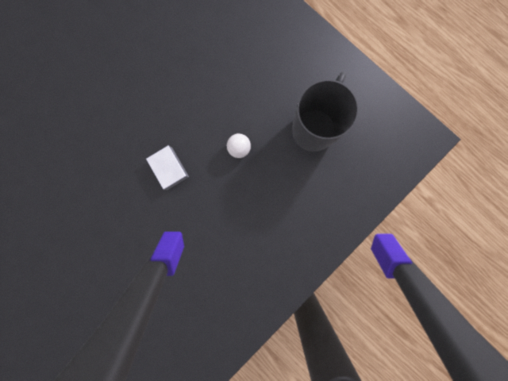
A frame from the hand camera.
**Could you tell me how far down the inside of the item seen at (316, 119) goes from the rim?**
0.107 meters

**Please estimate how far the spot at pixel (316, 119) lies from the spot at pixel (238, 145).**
0.157 meters

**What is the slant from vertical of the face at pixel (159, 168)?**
90 degrees

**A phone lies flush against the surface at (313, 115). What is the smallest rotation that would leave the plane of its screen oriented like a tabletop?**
0 degrees

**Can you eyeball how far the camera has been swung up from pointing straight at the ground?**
4 degrees

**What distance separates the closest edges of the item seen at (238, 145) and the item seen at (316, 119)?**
0.079 meters

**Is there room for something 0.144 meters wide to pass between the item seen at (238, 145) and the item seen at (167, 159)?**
Nope

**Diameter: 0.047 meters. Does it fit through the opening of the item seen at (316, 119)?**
Yep

